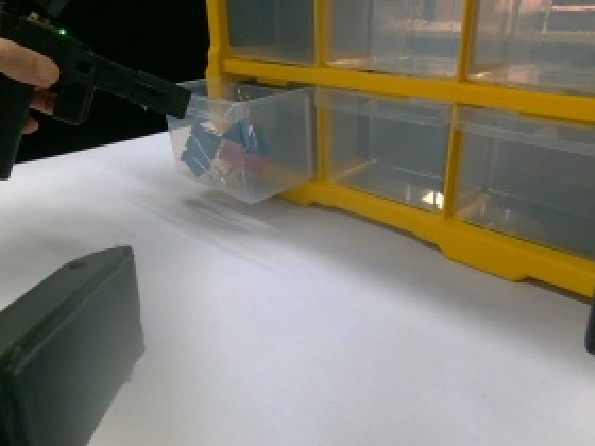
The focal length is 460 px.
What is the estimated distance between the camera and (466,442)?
0.616ft

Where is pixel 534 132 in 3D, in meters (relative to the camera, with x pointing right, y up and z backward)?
(0.132, 0.050, -0.251)

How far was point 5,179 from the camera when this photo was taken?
0.338m

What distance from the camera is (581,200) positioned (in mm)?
259

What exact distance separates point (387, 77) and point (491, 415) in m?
0.224

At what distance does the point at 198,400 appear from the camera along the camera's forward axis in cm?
21.8

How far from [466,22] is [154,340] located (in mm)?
256

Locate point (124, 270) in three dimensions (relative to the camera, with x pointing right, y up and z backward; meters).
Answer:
(-0.031, -0.009, -0.085)

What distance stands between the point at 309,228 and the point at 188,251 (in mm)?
96

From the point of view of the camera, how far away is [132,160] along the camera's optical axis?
0.564 m

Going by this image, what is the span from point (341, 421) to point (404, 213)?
0.179 meters

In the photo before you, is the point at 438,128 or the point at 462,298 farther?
the point at 438,128

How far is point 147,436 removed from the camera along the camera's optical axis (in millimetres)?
202

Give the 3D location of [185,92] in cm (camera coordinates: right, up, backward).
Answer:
(-8.4, 9.9, -35.7)

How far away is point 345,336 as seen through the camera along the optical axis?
0.831ft

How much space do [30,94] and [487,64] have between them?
302 millimetres

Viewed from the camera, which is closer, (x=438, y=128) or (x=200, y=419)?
(x=200, y=419)

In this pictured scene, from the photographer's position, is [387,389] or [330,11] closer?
[387,389]

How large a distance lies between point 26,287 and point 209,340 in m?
0.146

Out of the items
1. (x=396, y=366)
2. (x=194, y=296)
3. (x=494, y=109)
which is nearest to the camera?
(x=396, y=366)

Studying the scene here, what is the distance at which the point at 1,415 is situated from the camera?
57mm

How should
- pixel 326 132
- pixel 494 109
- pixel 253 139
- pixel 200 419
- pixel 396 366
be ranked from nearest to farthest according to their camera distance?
1. pixel 200 419
2. pixel 396 366
3. pixel 494 109
4. pixel 253 139
5. pixel 326 132

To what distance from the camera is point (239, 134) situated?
338 millimetres
